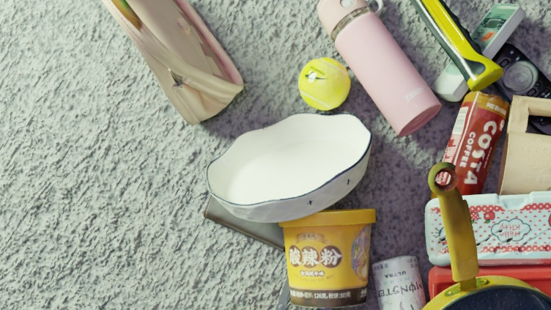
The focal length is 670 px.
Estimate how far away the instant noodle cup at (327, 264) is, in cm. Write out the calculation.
Opposite edges: (327, 210), (327, 307)
Physical size across the view ≈ 11.8 cm
Apparent size = 307 − 210 = 97 px
Distance = focal length × physical size ÷ apparent size = 670 × 11.8 ÷ 97 = 81.5 cm
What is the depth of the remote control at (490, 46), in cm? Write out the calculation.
Opposite edges: (515, 4), (442, 99)
Physical size across the view ≈ 14.6 cm
Apparent size = √((515 − 442)² + (99 − 4)²) = 120 px
Distance = focal length × physical size ÷ apparent size = 670 × 14.6 ÷ 120 = 81.5 cm
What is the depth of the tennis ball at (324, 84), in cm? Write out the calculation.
Opposite edges: (324, 57), (324, 111)
Physical size across the view ≈ 6.8 cm
Apparent size = 111 − 57 = 54 px
Distance = focal length × physical size ÷ apparent size = 670 × 6.8 ÷ 54 = 84.4 cm
